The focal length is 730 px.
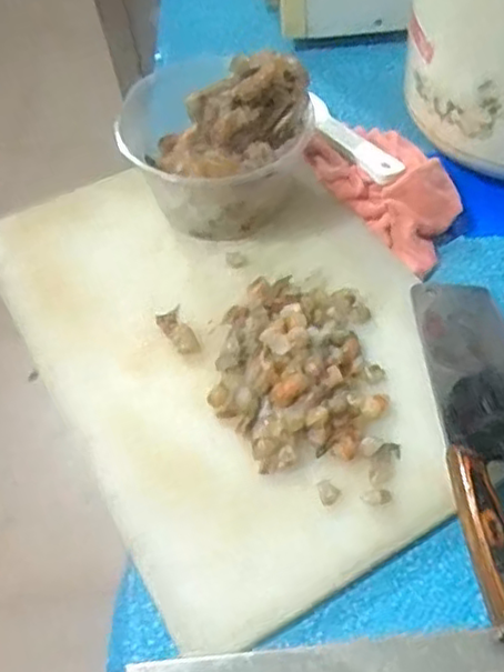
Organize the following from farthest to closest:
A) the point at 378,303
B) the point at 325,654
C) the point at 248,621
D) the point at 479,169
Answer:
the point at 479,169 > the point at 378,303 > the point at 248,621 > the point at 325,654

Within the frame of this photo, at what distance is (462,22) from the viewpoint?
0.611m

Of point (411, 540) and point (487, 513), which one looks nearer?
point (487, 513)

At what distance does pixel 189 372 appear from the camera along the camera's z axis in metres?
0.571

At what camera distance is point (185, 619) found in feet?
1.496

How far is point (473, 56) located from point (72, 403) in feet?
1.447

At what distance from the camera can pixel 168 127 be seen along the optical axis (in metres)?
0.695

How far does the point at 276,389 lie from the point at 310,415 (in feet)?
0.104

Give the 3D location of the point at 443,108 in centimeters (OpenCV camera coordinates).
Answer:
(17.5, -20.7, 65.4)

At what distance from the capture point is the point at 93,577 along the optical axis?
1297 mm

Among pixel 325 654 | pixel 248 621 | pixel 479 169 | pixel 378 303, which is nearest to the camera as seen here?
pixel 325 654

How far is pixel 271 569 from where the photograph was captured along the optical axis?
0.468 meters

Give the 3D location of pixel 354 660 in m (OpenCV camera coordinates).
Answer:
(0.057, 0.179, 0.403)

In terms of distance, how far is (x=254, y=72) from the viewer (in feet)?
1.942

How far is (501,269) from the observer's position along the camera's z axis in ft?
2.087

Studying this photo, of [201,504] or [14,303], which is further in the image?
[14,303]

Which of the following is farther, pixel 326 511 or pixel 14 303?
pixel 14 303

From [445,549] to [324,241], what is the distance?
286 mm

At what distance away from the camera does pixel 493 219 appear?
2.209 ft

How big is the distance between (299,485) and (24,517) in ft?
3.077

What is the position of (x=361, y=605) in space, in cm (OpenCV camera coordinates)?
(7.1, 17.3, 46.8)

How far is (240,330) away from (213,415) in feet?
0.244
